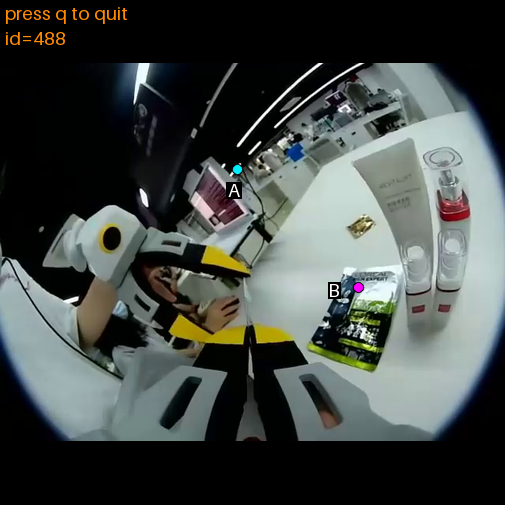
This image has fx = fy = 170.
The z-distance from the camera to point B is 22.4 cm.
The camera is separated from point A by 493.5 cm.
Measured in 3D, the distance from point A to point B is 548.6 cm.
